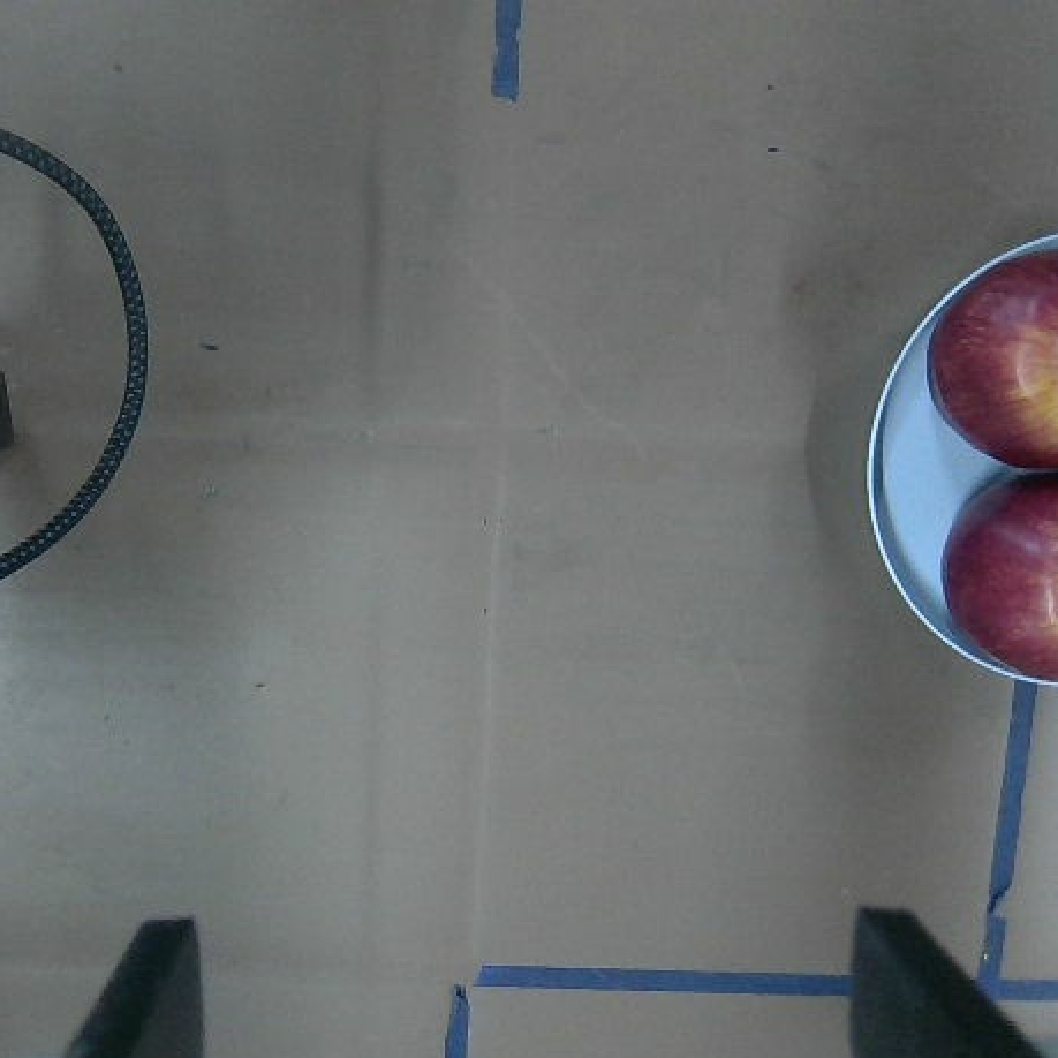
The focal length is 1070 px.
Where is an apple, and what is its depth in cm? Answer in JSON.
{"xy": [1052, 351], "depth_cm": 36.8}
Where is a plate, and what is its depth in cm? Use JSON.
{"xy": [925, 471], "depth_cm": 43.5}
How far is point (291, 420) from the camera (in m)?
0.434
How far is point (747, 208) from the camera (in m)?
0.426
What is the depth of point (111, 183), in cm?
42.0
